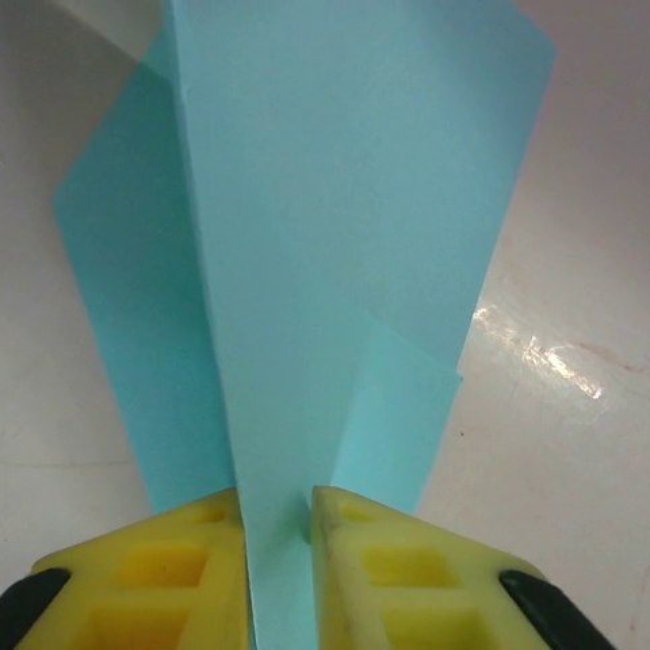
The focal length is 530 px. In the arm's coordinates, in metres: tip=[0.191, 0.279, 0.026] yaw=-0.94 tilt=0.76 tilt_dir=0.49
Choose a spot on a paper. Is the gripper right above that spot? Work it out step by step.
Paper: pixel (354, 132)
Spot straight below the gripper: (277, 511)
Offset right in the picture ≈ 0.018 m
Offset up in the picture ≈ 0.088 m
Picture right, in the arm's axes = (cos(yaw), sin(yaw)) = (cos(-0.94), sin(-0.94)) = (0.590, -0.808)
Picture up, in the arm's axes = (-sin(yaw), cos(yaw)) = (0.808, 0.590)
Move = offset right · picture right + offset up · picture up = 0.018 · (0.590, -0.808) + 0.088 · (0.808, 0.590) = (0.082, 0.037) m
Target = tip + move = (0.191, 0.279) + (0.082, 0.037) = (0.273, 0.316) m
Distance to move = √(0.082² + 0.037²) = 0.090 m
Lined up (within 0.02 m)? 0.090 ≥ 0.02, so no
